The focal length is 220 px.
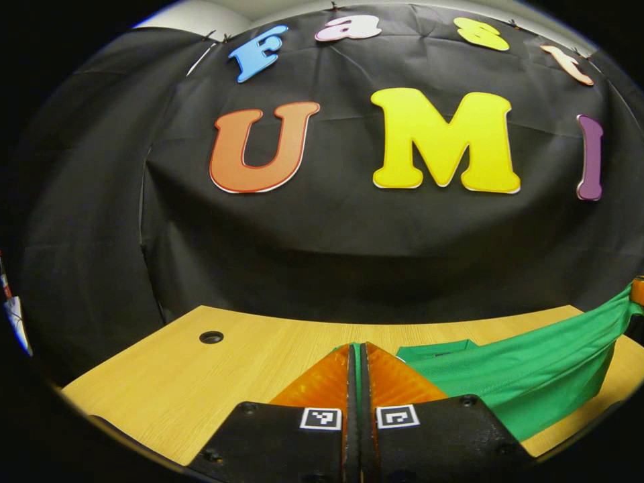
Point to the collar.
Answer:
[433, 349]

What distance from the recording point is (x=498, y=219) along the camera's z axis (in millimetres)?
348

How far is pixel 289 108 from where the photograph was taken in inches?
17.34

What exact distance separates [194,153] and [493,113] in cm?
77.6

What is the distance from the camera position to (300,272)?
0.481m

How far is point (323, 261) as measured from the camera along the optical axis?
46.7cm

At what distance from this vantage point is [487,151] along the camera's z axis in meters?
0.321

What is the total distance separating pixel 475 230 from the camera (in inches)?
14.39

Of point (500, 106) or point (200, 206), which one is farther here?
point (200, 206)

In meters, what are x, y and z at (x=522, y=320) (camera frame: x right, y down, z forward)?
(0.439, 0.210, 0.294)

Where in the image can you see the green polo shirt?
[523,379]

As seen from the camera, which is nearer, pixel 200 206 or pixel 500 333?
pixel 500 333

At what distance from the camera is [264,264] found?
0.494 metres

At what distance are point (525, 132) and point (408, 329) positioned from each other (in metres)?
0.599

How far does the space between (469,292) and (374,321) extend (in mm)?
238

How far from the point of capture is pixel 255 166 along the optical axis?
47.0 centimetres

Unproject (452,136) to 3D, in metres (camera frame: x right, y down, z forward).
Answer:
(0.262, -0.258, 0.342)

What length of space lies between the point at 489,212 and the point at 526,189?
0.423ft

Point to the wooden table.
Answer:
(154, 386)
